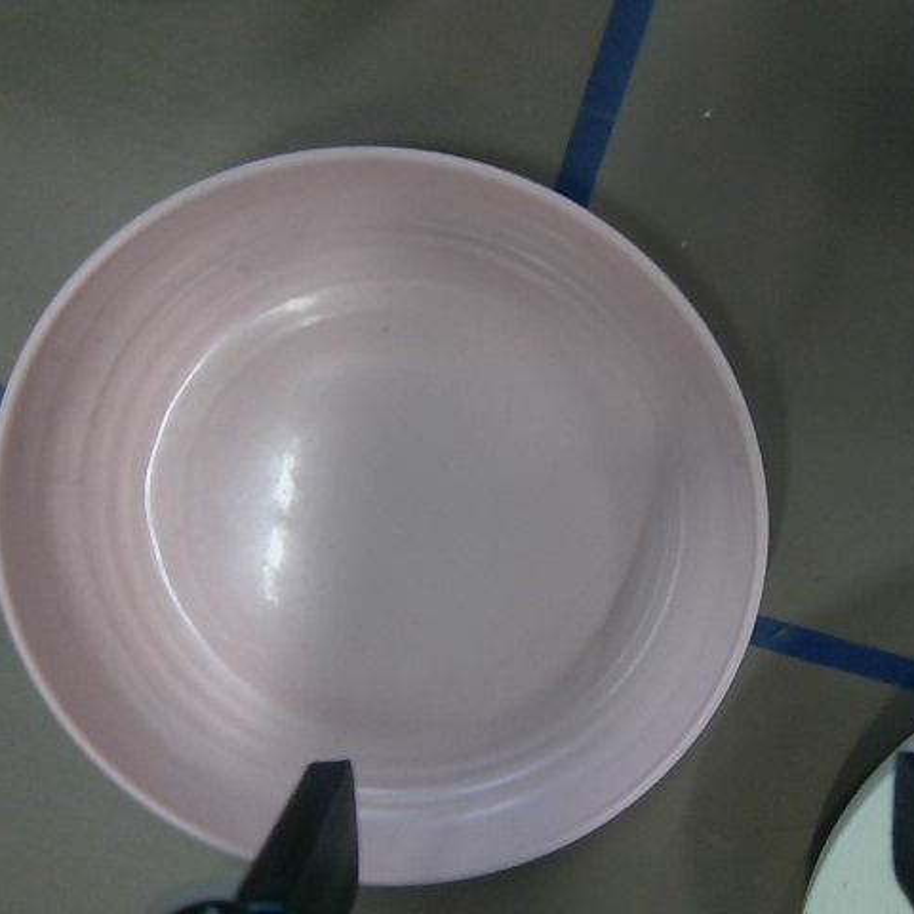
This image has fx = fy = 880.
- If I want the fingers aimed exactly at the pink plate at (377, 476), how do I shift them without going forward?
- left: 5.8 cm, then up: 4.5 cm
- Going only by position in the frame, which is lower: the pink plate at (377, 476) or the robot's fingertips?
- the robot's fingertips
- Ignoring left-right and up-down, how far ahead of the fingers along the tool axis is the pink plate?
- ~8.0 cm
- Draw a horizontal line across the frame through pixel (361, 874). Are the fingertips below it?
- no
